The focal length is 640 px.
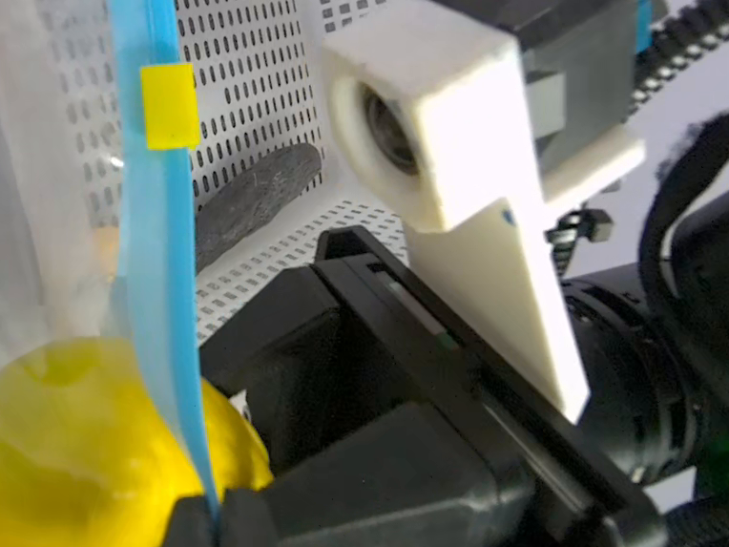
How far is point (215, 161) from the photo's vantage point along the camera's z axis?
16.40 inches

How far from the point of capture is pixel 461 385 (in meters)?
0.153

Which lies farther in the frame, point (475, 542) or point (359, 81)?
point (475, 542)

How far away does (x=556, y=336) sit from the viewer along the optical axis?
0.143 m

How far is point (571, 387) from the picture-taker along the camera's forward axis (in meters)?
0.153

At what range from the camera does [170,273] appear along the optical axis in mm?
94

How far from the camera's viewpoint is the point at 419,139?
10.7 centimetres

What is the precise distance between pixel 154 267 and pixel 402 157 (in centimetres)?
4.9

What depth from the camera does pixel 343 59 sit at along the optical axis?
0.374ft

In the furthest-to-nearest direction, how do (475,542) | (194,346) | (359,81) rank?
(475,542) → (359,81) → (194,346)

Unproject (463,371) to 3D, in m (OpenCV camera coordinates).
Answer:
(0.019, 0.019, 0.157)

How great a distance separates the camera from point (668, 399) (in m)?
0.198

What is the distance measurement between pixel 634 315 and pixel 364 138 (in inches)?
4.51

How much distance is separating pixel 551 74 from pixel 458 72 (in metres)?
0.016

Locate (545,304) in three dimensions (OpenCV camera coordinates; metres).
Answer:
(0.032, 0.004, 0.137)

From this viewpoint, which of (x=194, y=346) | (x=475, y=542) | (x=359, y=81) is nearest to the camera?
(x=194, y=346)

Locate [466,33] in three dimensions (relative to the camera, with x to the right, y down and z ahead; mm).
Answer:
(16, -36, 107)

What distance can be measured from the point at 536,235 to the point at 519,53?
3.4 centimetres

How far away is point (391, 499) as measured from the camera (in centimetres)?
13.3

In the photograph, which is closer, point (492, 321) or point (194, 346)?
point (194, 346)

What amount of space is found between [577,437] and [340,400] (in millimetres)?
56

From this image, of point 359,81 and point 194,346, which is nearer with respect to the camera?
point 194,346

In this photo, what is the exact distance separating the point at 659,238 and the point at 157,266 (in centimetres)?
15.1
